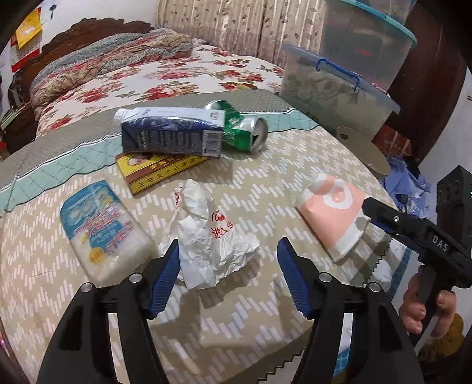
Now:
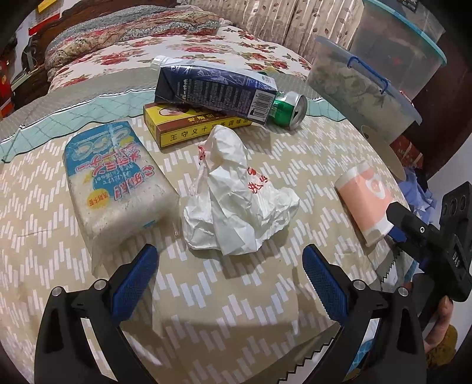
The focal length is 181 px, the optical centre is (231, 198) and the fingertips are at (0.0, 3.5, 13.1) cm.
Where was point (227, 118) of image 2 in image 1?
[186, 158]
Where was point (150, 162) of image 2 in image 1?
[128, 218]
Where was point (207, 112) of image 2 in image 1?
[168, 156]
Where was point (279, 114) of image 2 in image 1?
[238, 141]
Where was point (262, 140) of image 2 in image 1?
[224, 171]
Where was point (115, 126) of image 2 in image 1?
[95, 187]
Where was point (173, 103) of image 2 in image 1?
[138, 152]
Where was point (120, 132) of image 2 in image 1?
[101, 193]
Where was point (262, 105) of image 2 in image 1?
[212, 143]
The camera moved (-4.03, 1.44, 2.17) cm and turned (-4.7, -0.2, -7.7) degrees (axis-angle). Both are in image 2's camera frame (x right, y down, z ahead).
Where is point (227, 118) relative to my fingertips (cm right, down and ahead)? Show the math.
In image 1: (186, 158)
Lens distortion: small
Corrected for the turn = (186, 158) rotated by (4.7, 0.2, 7.7) degrees = (193, 136)
Shift in x = 193 − 227 = -34 px
Pixels from centre = 193 − 231 = -38 px
Depth = (focal length × move right − pixels from centre × move ahead) ÷ shift = (181 × (-4.03) − (-38) × 2.17) ÷ (-34) = (-729.43 − (-82.46)) ÷ (-34) = -646.97 ÷ (-34) = 19.0 cm
Right of the camera ≈ -0.5 cm
Down from the camera ≈ -9.0 cm
Offset = (right, down, depth) − fingertips = (-0.5, -9.0, 19.0) − (0.0, 3.5, 13.1) = (-0.5, -12.5, 5.9) cm
Would closing now pinch that exact spot? no
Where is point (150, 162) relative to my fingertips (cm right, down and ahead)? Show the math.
In image 1: (128, 218)
Lens distortion: too large to triangulate
Estimated depth ≈ 11.1 cm
Right of the camera ≈ -5.5 cm
Down from the camera ≈ -2.4 cm
Offset = (right, down, depth) − fingertips = (-5.5, -2.4, 11.1) − (0.0, 3.5, 13.1) = (-5.5, -5.9, -2.0) cm
Would closing now pinch that exact spot? no
